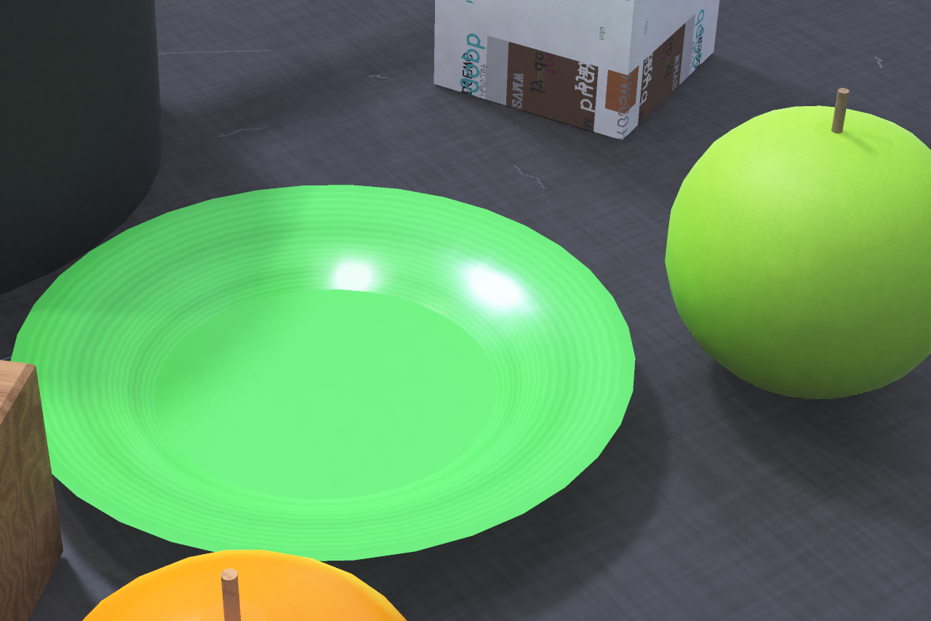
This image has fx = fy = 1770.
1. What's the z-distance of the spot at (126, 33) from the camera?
It's about 0.456 metres away.
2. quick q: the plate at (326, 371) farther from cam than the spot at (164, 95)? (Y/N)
N
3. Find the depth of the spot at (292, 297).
Roughly 0.446 metres.
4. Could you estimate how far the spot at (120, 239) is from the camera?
Its depth is about 0.444 metres.
